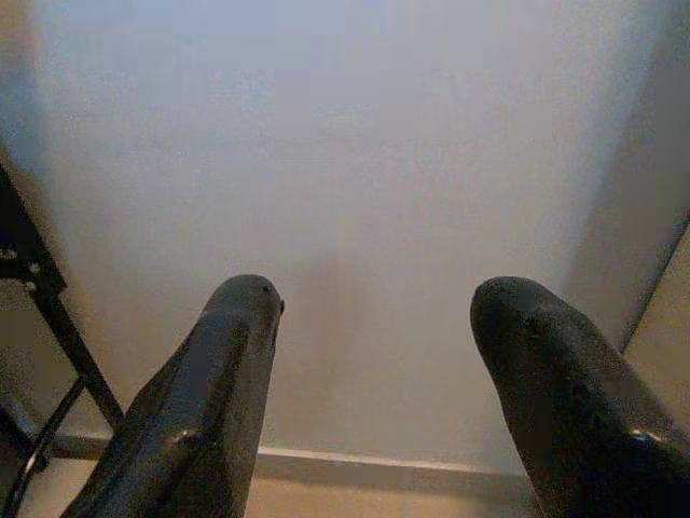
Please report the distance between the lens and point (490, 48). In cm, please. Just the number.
37.7
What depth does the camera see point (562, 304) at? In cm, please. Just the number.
8.0
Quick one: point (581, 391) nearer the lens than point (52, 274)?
Yes.
